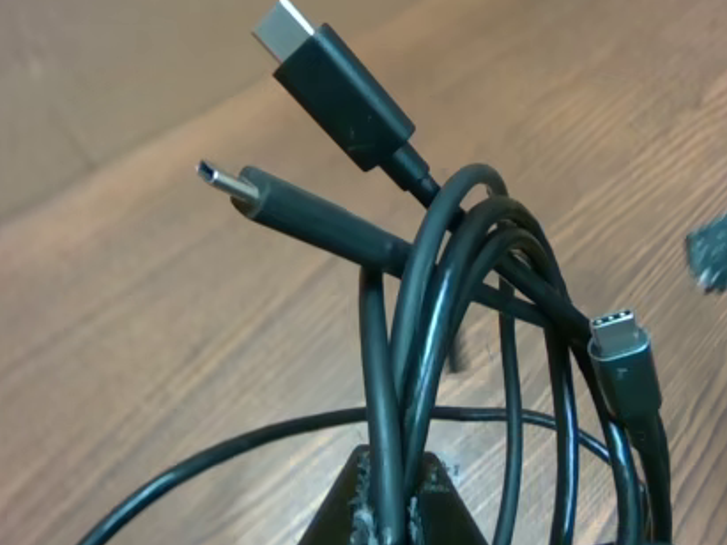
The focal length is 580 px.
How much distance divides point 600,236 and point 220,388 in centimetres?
32.4

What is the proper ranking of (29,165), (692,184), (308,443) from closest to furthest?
(308,443) < (692,184) < (29,165)

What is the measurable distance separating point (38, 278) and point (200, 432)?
0.731ft

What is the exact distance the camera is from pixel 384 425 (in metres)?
0.082

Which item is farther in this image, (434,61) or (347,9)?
(347,9)

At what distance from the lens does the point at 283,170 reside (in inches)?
21.95

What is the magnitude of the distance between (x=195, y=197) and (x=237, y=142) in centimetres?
8.1

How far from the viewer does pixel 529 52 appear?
2.085 feet

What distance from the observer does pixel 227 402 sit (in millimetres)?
414

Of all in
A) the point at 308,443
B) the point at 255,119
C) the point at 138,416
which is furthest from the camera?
the point at 255,119

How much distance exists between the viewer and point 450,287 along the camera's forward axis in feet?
0.315

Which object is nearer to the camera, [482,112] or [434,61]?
[482,112]

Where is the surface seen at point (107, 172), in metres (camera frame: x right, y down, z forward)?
(-0.252, -0.099, 0.586)

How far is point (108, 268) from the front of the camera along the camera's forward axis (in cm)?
50.7

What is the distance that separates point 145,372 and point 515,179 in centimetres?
34.8

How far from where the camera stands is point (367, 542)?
65 millimetres

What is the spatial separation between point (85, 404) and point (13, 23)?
1.025 feet

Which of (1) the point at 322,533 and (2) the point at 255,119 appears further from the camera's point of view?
(2) the point at 255,119

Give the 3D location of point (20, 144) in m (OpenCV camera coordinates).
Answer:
(-0.307, -0.115, 0.536)

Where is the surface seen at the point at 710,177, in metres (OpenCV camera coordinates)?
(0.310, -0.085, 0.491)

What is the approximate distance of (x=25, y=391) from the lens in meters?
0.440

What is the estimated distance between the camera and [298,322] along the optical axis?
0.449 meters

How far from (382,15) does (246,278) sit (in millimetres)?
420
